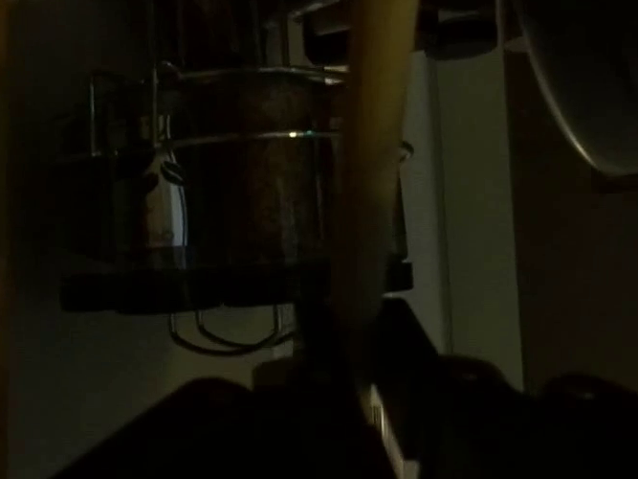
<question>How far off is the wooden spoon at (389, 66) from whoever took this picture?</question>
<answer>12.5 cm</answer>
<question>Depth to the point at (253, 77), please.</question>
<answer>28.1 cm</answer>
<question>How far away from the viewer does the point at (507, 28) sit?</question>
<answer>42.6 cm</answer>
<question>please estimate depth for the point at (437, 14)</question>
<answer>44.6 cm</answer>
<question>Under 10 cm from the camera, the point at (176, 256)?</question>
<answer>no</answer>
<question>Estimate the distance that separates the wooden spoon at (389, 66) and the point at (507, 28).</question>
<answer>32.9 cm</answer>
